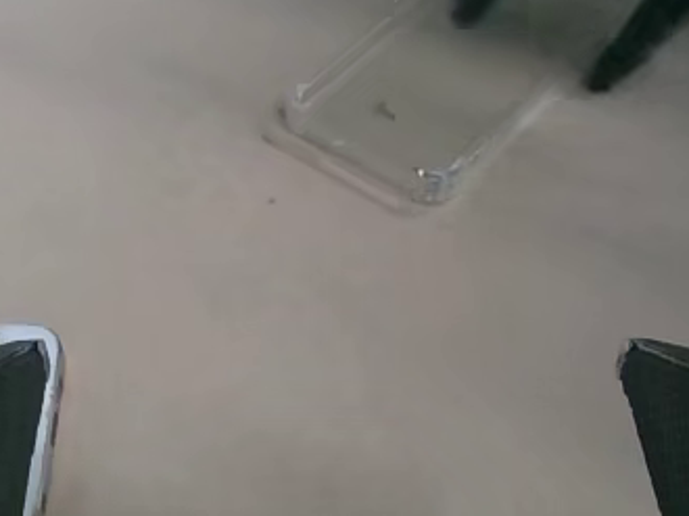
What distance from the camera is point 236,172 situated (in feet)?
0.771

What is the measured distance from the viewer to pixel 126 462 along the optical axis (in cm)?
17.2

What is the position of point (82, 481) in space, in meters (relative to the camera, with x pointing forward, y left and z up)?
(0.168, 0.056, -0.048)

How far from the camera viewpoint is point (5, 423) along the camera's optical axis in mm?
83

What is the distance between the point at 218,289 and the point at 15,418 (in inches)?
4.77

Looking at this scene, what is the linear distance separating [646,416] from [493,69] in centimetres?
19.0

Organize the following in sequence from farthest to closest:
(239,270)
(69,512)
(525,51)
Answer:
1. (525,51)
2. (239,270)
3. (69,512)

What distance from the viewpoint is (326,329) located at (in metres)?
0.201

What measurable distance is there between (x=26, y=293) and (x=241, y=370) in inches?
2.32

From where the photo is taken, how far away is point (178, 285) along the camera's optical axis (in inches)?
8.12

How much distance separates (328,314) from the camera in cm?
20.4

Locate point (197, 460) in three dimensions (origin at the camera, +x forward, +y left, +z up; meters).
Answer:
(0.174, 0.032, -0.044)

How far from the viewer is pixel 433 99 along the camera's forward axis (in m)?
0.262

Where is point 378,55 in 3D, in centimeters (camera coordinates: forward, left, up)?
(27.2, -1.0, 6.4)

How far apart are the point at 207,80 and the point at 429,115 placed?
0.225ft

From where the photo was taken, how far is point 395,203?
232 millimetres

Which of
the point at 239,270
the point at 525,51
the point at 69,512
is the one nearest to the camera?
the point at 69,512

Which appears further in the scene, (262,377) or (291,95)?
(291,95)

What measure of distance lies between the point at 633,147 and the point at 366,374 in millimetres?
115

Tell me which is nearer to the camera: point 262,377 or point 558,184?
point 262,377

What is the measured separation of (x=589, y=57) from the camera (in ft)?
0.922

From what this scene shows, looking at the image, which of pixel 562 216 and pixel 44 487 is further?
pixel 562 216
